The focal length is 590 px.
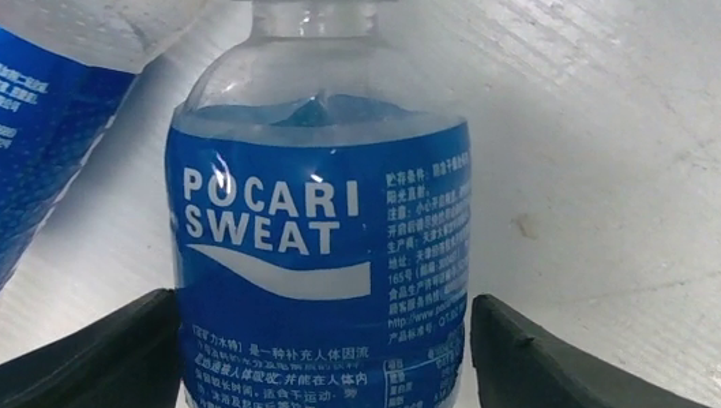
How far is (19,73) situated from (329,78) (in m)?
0.059

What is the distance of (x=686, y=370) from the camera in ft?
0.567

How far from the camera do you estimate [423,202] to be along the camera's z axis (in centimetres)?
11.0

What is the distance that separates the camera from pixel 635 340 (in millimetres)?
171

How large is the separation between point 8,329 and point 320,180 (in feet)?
0.504

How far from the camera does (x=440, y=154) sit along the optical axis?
0.365ft

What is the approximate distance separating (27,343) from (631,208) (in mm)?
195

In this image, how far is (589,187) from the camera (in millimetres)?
158

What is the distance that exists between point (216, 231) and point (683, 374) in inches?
5.75

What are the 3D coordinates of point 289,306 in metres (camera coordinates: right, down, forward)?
(-0.013, 0.019, 0.107)

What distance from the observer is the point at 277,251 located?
105 mm

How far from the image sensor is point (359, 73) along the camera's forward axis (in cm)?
11.7

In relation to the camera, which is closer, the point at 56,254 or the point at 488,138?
the point at 488,138

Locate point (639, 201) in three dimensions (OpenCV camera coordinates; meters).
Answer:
(0.074, -0.001, 0.158)

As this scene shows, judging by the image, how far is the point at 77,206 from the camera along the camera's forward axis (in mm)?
176

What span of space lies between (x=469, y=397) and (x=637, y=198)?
3.07 inches

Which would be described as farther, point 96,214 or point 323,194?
point 96,214

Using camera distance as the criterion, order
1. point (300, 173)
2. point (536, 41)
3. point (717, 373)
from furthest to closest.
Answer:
1. point (717, 373)
2. point (536, 41)
3. point (300, 173)

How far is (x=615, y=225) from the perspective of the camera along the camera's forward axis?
16.1cm

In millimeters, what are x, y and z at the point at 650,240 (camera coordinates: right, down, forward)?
(79, 10, 161)

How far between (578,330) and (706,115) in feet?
0.220

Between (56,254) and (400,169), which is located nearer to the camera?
(400,169)

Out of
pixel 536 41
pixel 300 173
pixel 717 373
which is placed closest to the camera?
pixel 300 173
